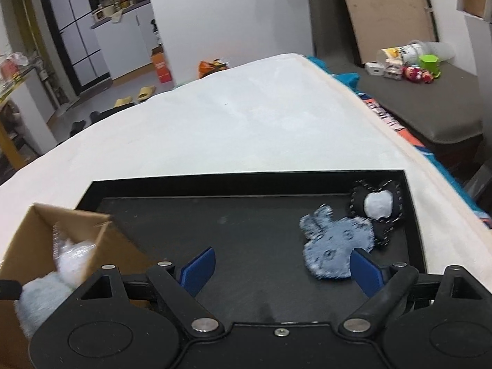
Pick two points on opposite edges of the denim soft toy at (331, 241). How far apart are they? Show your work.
Physical size ≈ 5.7 cm
Edges: (305, 245), (374, 236)
Size in the image = sqrt((374 - 305)^2 + (245 - 236)^2) = 70 px
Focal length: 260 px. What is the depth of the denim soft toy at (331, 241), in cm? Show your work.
Distance = focal length * physical size / size in the image = 260 * 5.7 / 70 = 21.2 cm
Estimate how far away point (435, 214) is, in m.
0.212
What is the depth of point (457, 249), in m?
0.185
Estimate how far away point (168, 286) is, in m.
0.072
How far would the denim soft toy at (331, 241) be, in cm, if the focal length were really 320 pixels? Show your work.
Distance = focal length * physical size / size in the image = 320 * 5.7 / 70 = 26.1 cm
